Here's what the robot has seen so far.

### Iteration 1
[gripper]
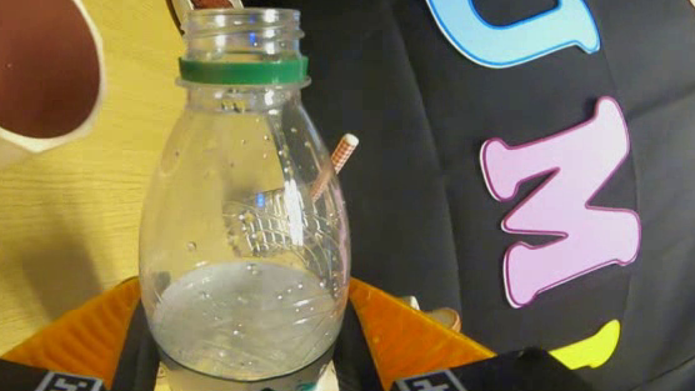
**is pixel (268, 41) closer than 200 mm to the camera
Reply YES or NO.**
YES

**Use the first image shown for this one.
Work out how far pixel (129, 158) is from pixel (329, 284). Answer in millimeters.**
Around 289 mm

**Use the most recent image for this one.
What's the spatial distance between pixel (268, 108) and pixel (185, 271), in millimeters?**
Around 51 mm


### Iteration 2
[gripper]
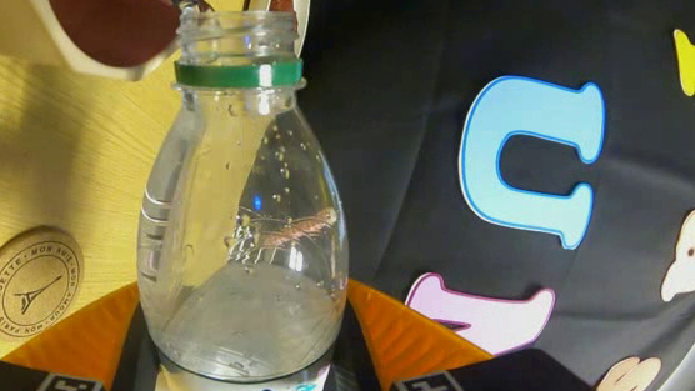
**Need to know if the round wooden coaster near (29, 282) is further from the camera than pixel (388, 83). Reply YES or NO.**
NO


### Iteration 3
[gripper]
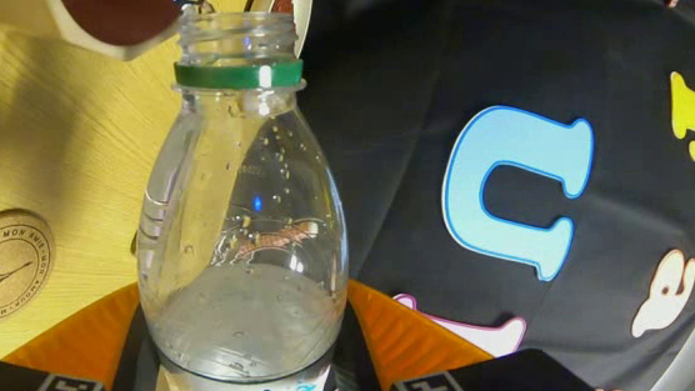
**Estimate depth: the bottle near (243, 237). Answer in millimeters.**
Around 95 mm

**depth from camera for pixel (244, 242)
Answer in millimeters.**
Around 96 mm


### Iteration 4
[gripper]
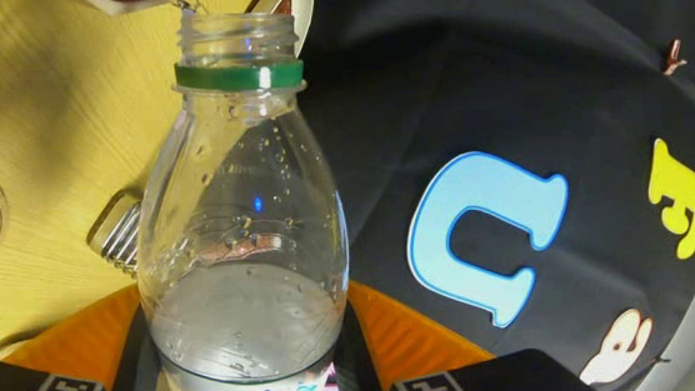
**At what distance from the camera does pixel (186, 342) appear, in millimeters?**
Around 102 mm


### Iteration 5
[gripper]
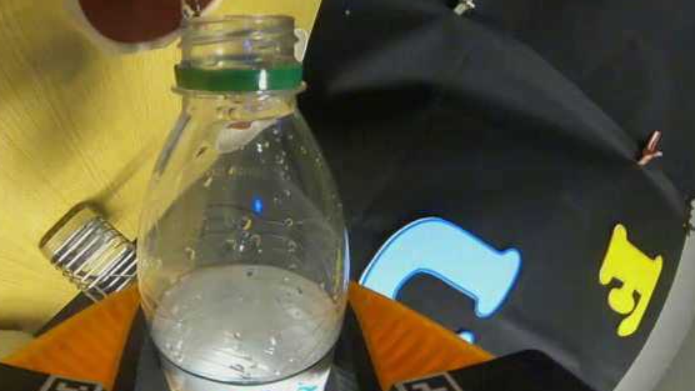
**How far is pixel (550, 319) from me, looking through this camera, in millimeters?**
Around 737 mm

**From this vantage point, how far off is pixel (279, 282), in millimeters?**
Around 101 mm


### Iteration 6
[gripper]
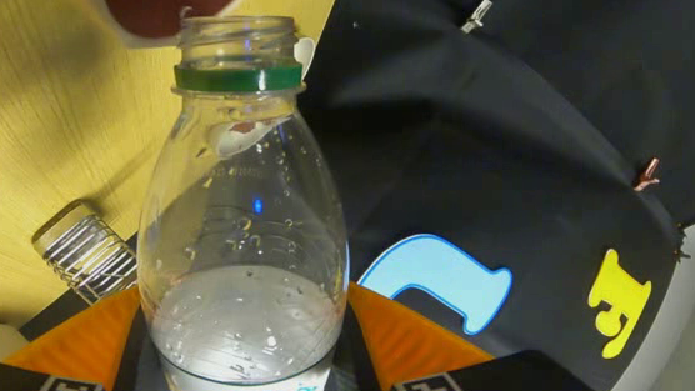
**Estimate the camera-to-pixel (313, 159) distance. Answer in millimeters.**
Around 104 mm

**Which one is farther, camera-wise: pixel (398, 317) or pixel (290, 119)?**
Pixel (398, 317)

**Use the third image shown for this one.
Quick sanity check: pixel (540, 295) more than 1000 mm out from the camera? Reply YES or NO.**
NO

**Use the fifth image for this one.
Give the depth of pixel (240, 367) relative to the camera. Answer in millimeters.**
Around 104 mm

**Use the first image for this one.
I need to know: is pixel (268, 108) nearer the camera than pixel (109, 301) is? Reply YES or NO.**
YES

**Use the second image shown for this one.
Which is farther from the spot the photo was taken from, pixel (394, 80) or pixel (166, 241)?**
Pixel (394, 80)

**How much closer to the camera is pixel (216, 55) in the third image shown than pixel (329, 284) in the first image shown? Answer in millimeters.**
25 mm

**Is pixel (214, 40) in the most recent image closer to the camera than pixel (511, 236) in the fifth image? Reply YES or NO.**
YES

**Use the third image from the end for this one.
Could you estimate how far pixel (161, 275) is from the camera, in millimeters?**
Around 99 mm

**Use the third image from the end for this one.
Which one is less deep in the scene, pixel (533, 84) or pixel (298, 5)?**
Pixel (298, 5)

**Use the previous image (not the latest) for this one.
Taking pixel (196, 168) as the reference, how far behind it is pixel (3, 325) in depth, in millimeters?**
Around 257 mm

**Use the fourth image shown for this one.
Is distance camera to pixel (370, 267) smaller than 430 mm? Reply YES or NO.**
NO

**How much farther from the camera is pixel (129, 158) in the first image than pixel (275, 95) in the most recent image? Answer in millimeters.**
229 mm

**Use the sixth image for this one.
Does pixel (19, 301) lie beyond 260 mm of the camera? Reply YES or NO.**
YES

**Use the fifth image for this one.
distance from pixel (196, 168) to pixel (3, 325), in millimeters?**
Around 494 mm

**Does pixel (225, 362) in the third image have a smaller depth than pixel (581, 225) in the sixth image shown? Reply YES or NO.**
YES

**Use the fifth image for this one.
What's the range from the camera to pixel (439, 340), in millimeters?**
Around 110 mm

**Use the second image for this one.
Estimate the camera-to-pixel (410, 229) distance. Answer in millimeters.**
Around 639 mm

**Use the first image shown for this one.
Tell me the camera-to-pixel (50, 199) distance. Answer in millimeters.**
Around 225 mm

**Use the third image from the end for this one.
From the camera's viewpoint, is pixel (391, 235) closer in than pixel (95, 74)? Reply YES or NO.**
NO

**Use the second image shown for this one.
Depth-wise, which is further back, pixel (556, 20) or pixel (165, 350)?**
Pixel (556, 20)

